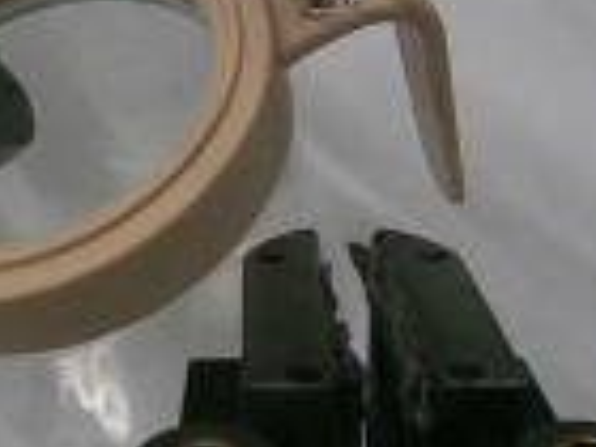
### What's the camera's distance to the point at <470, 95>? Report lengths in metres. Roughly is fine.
0.25 metres.

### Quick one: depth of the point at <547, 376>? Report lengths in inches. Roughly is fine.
8 inches.

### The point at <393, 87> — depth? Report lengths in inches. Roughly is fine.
10 inches.

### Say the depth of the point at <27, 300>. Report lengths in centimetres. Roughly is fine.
12 centimetres.

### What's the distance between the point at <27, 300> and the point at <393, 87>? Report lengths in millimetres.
156 millimetres.

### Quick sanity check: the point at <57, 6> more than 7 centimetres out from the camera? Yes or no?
Yes.

